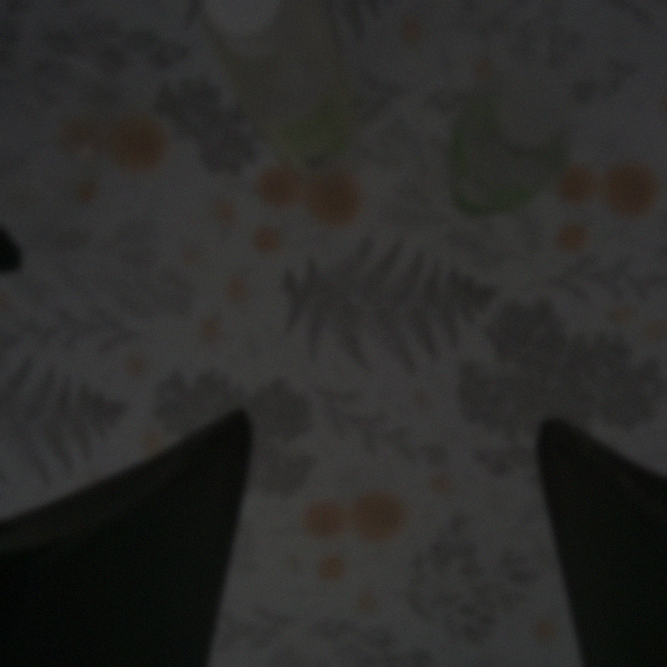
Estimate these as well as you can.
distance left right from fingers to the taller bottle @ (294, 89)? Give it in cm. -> 4.3 cm to the left.
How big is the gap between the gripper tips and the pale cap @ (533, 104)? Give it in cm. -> 18.5 cm.
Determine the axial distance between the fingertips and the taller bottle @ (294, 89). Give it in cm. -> 15.9 cm.
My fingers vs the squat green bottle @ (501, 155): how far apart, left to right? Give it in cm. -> 5.3 cm to the right.
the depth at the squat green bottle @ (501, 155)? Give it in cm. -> 29.9 cm.
